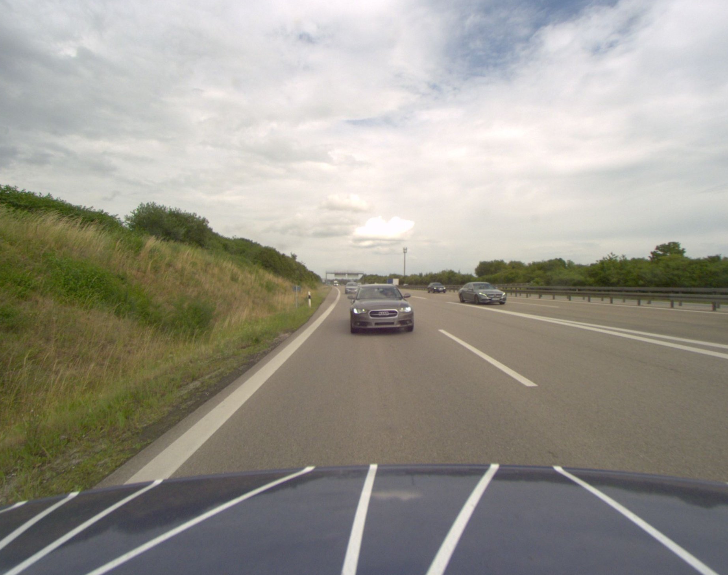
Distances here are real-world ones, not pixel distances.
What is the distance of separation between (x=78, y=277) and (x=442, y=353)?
35.3 ft

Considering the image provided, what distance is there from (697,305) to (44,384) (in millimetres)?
18490

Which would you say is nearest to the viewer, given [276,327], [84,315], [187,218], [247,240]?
[84,315]

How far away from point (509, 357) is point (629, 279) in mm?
47459

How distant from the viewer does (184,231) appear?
4128 cm

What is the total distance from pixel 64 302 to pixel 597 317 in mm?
18098

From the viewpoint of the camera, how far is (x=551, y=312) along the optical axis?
17117mm

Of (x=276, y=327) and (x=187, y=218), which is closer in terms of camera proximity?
(x=276, y=327)

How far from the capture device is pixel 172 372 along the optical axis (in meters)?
7.27

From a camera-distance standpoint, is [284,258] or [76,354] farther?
[284,258]

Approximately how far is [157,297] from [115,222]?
1842 cm

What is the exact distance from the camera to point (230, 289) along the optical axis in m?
22.3

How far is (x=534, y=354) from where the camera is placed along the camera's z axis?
7580mm

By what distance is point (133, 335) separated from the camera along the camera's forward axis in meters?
10.5

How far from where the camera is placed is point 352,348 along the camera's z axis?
895 centimetres

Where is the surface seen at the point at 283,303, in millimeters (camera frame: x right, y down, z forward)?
(-6272, 1205, 28327)

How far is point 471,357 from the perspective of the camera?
7618mm

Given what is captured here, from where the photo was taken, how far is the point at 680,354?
720 centimetres

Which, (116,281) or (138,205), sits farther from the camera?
(138,205)

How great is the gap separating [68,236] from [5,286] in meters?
7.15

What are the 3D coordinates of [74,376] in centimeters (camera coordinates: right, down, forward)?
(-570, 177, 726)

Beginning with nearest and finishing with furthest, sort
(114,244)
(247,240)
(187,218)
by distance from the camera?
(114,244), (187,218), (247,240)

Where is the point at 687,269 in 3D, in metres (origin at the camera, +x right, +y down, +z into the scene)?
(34.63, -1.87, 37.25)
